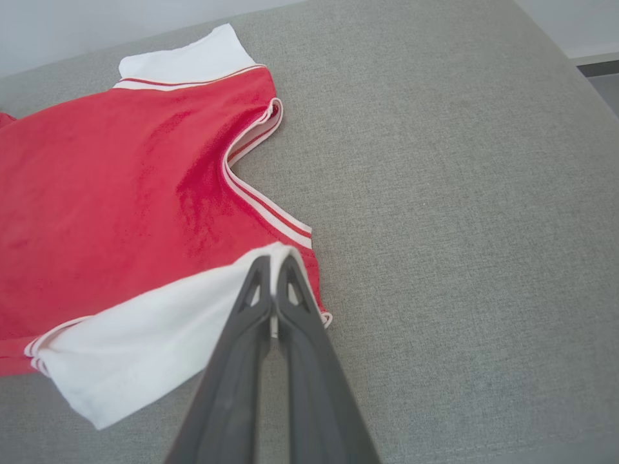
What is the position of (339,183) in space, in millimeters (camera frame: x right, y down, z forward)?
(23, -37, 251)

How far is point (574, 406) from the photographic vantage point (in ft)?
0.623

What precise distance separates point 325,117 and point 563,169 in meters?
0.190

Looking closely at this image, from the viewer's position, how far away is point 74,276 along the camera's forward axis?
22.5cm

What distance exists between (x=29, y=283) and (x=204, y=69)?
0.253m

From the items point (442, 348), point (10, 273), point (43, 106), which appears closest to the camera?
point (442, 348)

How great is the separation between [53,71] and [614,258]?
0.580 meters

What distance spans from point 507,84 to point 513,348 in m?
0.231

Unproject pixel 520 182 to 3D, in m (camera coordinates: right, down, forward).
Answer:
(0.157, -0.037, 0.249)

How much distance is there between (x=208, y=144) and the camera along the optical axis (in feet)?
0.836

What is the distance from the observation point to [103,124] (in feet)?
0.954

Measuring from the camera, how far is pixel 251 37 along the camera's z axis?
14.10 inches

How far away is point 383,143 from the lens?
268mm

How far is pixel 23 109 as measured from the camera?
0.324 metres

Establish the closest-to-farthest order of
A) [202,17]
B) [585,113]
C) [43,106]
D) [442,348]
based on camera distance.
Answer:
1. [442,348]
2. [585,113]
3. [43,106]
4. [202,17]

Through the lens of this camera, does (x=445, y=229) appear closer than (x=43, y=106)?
Yes

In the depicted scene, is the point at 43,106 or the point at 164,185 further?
the point at 43,106

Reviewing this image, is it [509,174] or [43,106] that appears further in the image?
[43,106]

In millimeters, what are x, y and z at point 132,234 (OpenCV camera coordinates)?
(-137, 1, 235)

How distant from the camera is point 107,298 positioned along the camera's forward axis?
0.216m

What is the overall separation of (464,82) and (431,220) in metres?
0.150

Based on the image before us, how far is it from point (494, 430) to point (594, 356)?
0.261 ft

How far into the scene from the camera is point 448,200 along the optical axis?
24.2cm
